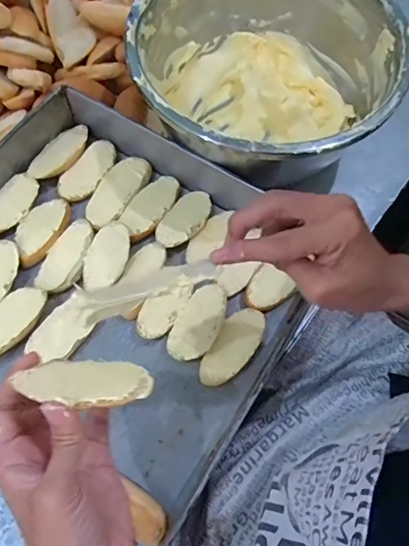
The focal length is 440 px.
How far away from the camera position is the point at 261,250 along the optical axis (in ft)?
0.965

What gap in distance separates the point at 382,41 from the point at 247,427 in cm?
44.2

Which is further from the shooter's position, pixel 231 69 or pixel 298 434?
pixel 231 69

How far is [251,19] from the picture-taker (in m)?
0.587

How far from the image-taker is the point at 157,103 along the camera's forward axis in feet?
1.409

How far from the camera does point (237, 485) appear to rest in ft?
1.256

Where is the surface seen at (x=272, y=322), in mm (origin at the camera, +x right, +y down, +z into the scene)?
(71, 53, 461)

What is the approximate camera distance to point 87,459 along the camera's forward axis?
0.945 ft

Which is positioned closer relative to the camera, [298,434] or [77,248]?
[298,434]

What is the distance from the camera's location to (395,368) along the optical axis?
1.421 ft

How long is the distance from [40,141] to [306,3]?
358mm

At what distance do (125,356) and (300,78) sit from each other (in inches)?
16.23

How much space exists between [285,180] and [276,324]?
0.548ft

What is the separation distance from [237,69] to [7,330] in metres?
0.422

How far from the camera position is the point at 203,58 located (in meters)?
0.594

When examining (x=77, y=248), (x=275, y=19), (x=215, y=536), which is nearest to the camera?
(x=215, y=536)

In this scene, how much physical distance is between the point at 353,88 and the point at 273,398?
384 mm

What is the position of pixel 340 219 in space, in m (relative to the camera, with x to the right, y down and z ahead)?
(0.088, -0.034, 0.285)

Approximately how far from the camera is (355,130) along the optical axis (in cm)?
41.7

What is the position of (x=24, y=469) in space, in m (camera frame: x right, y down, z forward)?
(-0.109, 0.120, 0.259)

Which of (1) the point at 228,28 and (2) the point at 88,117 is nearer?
(2) the point at 88,117

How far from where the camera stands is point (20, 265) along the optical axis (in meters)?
0.476

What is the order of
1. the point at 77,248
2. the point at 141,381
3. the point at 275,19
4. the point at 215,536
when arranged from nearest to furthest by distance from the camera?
1. the point at 141,381
2. the point at 215,536
3. the point at 77,248
4. the point at 275,19
